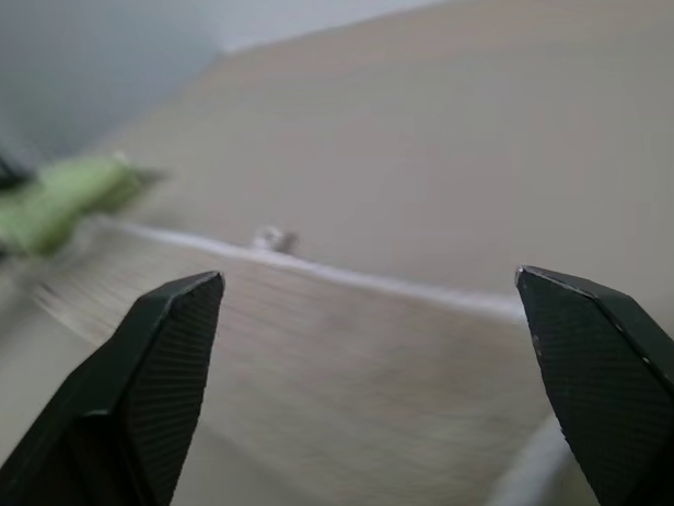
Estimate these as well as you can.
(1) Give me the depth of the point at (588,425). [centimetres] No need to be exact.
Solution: 8 cm
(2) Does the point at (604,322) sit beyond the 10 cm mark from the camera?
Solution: No
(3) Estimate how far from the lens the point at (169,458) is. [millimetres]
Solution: 69 mm
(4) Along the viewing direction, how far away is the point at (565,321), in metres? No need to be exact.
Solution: 0.08 m
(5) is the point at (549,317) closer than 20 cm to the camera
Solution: Yes
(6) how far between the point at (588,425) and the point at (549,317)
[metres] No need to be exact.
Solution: 0.02 m
